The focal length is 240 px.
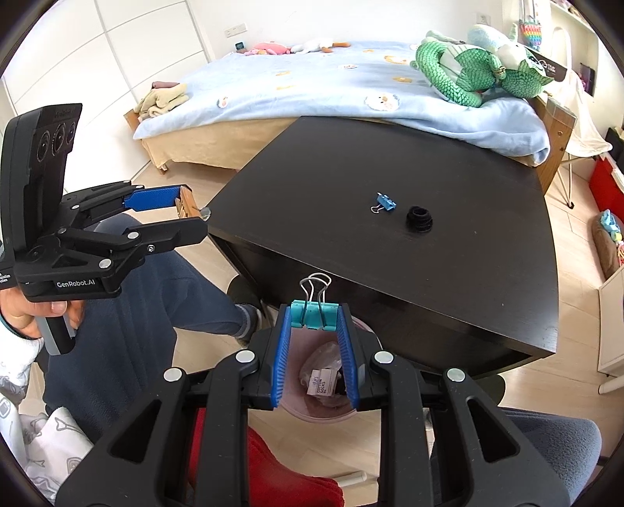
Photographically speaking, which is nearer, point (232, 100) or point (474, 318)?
point (474, 318)

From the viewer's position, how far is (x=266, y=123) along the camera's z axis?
640mm

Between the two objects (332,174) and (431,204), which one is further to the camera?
(332,174)

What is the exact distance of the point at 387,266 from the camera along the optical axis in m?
0.274

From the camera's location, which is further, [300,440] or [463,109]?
[300,440]

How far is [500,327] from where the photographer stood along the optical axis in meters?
0.198

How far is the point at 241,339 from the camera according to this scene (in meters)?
0.547

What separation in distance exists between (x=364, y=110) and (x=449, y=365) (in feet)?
1.953

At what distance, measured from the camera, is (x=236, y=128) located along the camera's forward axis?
0.710 meters

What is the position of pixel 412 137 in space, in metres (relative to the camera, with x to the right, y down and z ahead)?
(0.208, -0.240, 0.425)

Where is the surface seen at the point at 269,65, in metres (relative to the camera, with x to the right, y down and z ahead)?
(-0.242, -1.075, 1.051)

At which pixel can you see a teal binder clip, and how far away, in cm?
(314, 314), 12.3 cm

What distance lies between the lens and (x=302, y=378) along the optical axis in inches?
20.78

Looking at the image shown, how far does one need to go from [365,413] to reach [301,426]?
162mm

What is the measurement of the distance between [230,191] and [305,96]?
1.182ft

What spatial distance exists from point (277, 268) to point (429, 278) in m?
0.263

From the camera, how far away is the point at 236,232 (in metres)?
0.353

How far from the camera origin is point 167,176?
1.338 m
